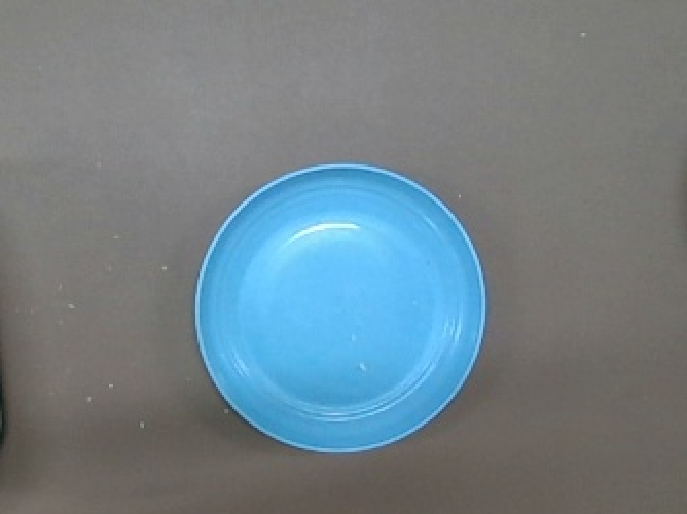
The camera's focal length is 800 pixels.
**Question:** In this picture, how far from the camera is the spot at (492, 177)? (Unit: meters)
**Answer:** around 0.583 meters

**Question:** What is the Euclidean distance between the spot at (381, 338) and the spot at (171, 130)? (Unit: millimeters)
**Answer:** around 206 millimeters

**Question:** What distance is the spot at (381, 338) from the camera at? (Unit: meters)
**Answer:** around 0.571 meters

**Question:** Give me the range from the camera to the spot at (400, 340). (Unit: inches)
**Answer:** around 22.5 inches

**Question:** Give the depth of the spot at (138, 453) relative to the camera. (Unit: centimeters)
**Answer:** around 55.9 centimeters

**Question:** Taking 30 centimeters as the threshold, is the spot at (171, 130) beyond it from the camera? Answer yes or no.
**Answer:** yes

